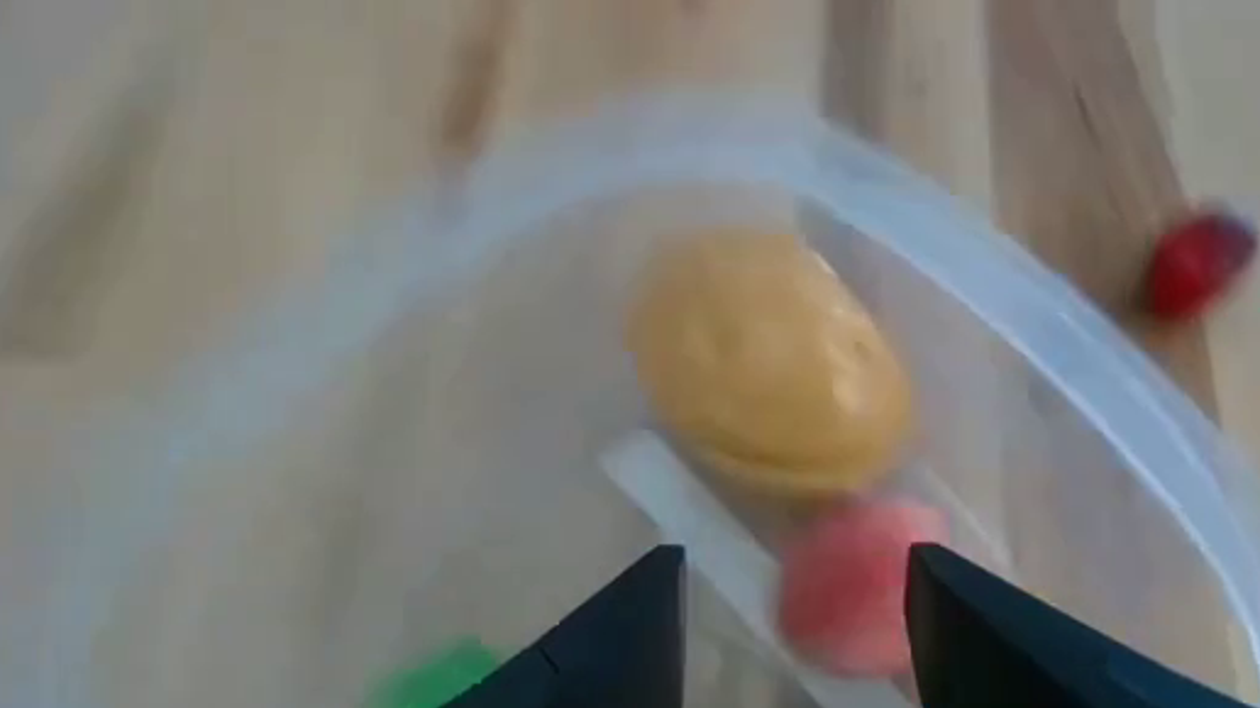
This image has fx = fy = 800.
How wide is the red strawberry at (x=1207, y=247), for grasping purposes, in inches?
Somewhere near 0.6 inches.
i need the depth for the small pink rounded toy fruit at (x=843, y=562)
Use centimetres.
The depth is 14.5 centimetres.
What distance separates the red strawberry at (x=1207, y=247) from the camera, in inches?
Roughly 6.3 inches.
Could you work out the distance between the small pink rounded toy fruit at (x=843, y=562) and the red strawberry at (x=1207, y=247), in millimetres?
Roughly 98 millimetres in a straight line.
